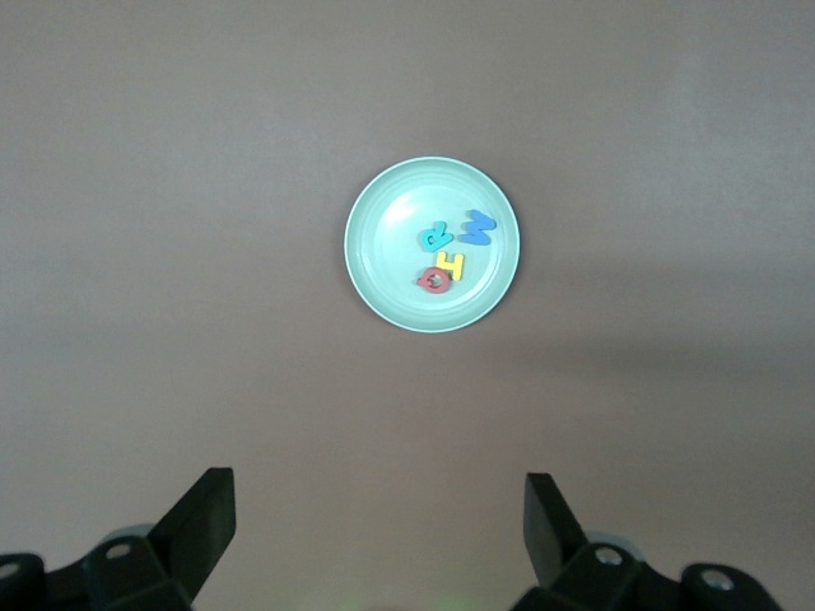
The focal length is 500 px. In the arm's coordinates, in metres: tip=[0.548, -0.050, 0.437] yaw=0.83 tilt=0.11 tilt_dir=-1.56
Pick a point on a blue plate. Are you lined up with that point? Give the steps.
Blue plate: pixel (431, 229)
Going straight down, the gripper lands at: (432, 303)
Gap right in the image ≈ 0.000 m
Gap up in the image ≈ 0.087 m
Image right, in the arm's axes = (cos(yaw), sin(yaw)) = (cos(0.83), sin(0.83)) = (0.675, 0.738)
Image up, in the arm's axes = (-sin(yaw), cos(yaw)) = (-0.738, 0.675)
Move = gap right * image right + gap up * image up = 0.000 * (0.675, 0.738) + 0.087 * (-0.738, 0.675) = (-0.064, 0.059) m
Target = tip + move = (0.548, -0.050) + (-0.064, 0.059) = (0.484, 0.009) m
Length of the move = sqrt((-0.064)^2 + 0.059^2) = 0.087 m
Lined up (within 0.02 m)? 0.087 >= 0.02, so no
